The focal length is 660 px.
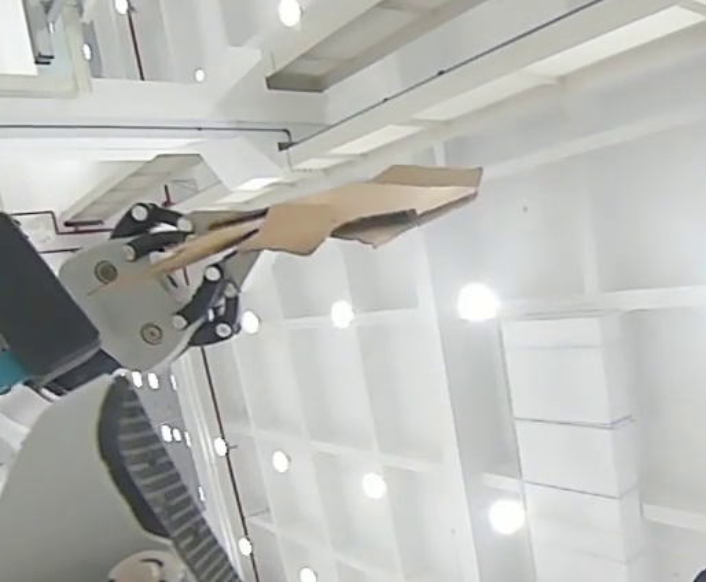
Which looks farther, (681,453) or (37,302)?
(681,453)

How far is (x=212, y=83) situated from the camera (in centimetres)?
730.2

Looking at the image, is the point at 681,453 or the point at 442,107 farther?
the point at 442,107

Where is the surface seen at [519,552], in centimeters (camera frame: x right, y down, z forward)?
(161.8, 261.2, 619.1)

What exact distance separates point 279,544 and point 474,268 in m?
4.26

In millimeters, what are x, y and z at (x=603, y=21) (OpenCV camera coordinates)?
(1820, -2003, 4867)

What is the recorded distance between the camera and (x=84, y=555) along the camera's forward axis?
8.9 centimetres

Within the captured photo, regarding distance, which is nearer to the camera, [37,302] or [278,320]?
[37,302]

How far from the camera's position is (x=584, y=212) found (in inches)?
224.04

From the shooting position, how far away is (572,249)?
578.4 centimetres

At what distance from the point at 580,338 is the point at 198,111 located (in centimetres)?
434.1

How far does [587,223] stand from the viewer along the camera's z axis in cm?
565.6

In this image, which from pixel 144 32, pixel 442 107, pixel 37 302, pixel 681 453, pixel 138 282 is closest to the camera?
pixel 37 302

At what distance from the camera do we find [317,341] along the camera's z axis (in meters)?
7.72

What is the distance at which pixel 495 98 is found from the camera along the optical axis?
595.6 centimetres

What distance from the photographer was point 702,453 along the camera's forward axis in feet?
15.95

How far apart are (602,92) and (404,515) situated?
4.63 m

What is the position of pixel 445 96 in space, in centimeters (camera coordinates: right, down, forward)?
(79.6, -164.9, 587.8)

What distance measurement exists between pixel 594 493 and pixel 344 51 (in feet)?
15.73

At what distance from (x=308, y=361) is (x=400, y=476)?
175.8 cm

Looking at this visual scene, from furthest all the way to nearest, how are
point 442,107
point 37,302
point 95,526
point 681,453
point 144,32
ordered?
point 144,32, point 442,107, point 681,453, point 37,302, point 95,526

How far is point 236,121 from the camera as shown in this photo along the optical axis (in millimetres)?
7382

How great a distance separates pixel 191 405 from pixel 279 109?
12.504 ft
